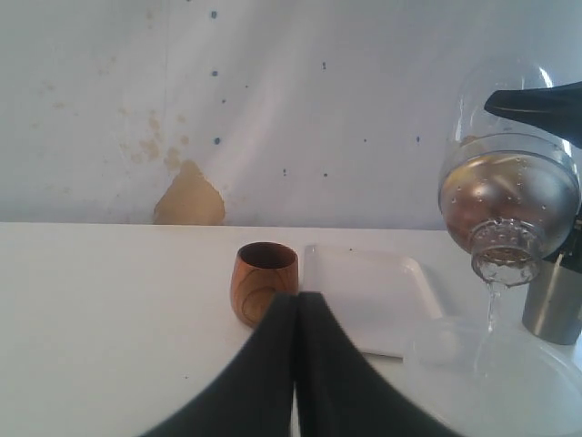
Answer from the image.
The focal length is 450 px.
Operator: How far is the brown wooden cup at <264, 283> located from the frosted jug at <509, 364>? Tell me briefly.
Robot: Close to 22.8 centimetres.
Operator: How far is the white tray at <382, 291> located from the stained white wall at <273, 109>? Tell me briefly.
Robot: Close to 27.6 centimetres.
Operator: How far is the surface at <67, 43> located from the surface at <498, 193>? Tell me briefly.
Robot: Close to 50.1 centimetres.
